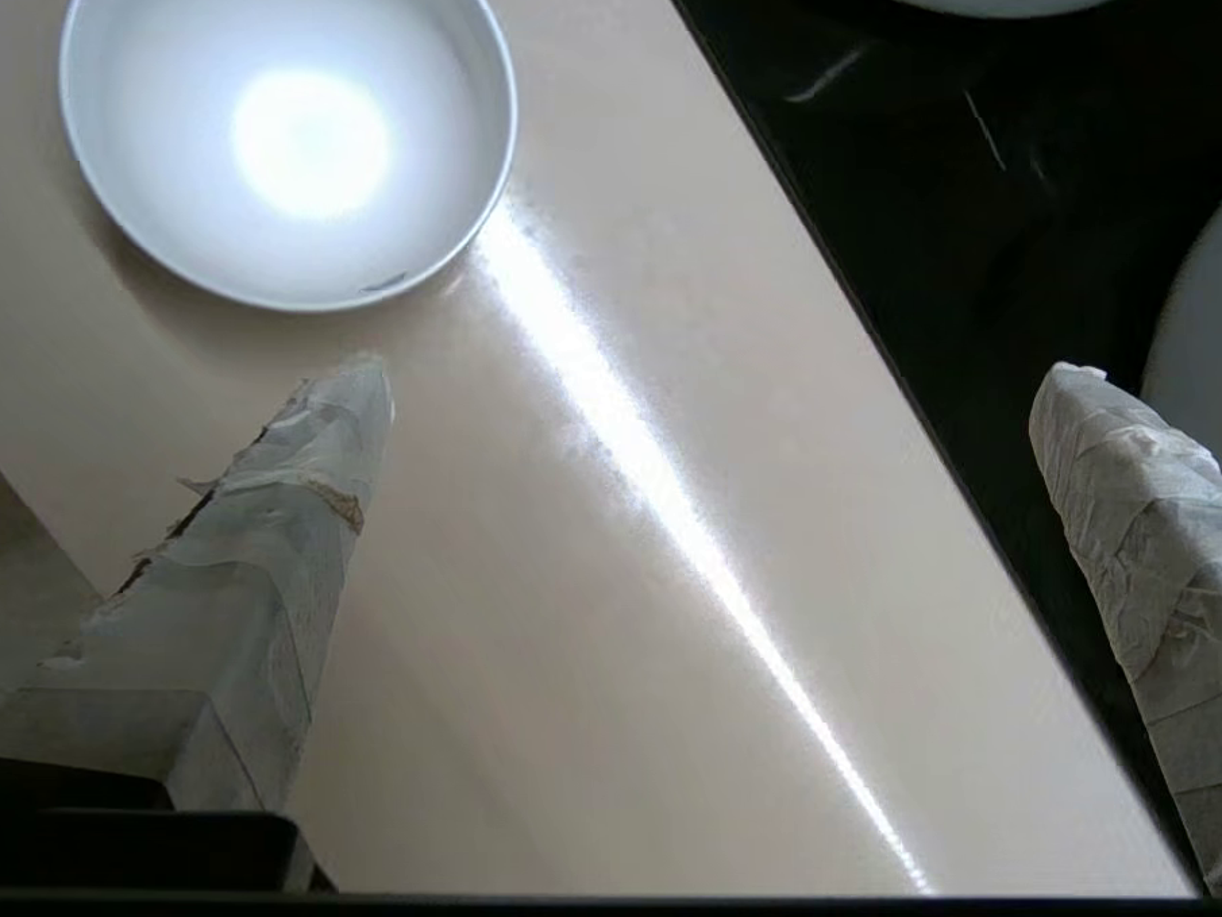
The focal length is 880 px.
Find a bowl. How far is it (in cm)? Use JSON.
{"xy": [290, 74], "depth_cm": 28.1}
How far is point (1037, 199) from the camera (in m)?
0.366
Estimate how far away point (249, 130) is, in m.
0.279
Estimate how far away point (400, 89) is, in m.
0.284
